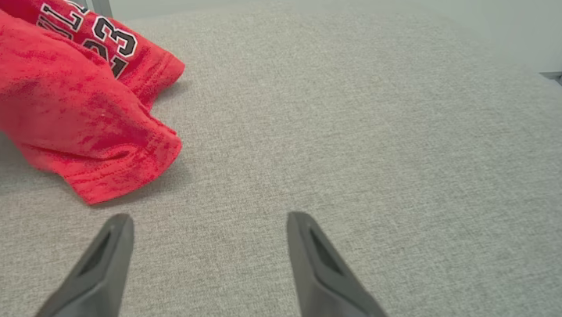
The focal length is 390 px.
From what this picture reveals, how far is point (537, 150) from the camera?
281mm

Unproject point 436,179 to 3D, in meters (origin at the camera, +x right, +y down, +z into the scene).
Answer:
(0.089, 0.013, 0.250)

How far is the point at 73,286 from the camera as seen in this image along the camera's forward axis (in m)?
0.071

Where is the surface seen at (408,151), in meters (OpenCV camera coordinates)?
(0.078, -0.003, 0.265)

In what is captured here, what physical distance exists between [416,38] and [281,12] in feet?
0.434

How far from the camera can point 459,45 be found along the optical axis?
385mm

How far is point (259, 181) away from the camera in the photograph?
0.232 m

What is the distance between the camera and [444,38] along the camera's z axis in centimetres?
39.2

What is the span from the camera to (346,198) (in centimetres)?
23.0

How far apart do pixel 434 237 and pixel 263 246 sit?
89 mm

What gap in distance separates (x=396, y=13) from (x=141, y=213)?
1.125 ft

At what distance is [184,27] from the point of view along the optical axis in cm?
39.1

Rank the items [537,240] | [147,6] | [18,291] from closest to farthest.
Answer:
[18,291], [537,240], [147,6]

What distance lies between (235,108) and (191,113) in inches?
1.27

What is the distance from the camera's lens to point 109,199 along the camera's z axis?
20.8 cm

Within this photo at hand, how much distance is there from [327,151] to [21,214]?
18.9 cm

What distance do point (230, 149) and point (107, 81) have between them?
89mm

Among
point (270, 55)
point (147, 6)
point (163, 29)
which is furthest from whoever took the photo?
point (147, 6)

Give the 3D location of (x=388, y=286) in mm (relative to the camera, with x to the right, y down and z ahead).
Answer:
(51, 62, 196)

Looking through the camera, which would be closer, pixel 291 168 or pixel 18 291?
pixel 18 291

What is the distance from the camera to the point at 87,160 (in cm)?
20.1

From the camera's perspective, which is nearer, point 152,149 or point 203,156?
point 152,149

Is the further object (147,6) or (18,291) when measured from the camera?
(147,6)
